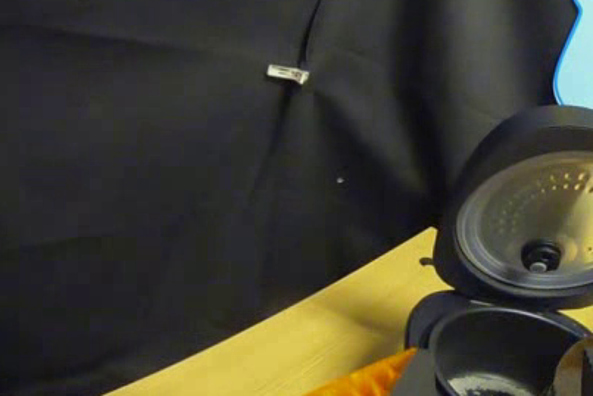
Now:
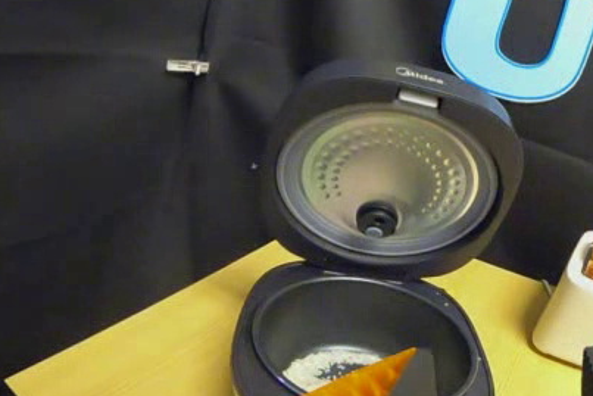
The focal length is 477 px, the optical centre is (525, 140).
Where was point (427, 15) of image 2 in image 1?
[541, 51]
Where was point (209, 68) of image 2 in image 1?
[309, 77]
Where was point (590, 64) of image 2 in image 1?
out of view
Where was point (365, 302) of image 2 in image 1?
[508, 332]
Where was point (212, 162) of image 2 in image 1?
[299, 172]
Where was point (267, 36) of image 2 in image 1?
[371, 51]
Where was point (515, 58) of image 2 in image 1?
out of view
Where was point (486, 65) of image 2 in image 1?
out of view
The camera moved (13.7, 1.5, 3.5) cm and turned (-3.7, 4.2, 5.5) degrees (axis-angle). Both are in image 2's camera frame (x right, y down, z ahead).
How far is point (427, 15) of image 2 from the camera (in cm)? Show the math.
Match in image 1: (541, 51)
Lens distortion: too large to triangulate
Depth by eye ≈ 89.4 cm
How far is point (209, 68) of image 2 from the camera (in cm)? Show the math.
Match in image 1: (309, 77)
Lens distortion: too large to triangulate
Depth by eye ≈ 85.9 cm
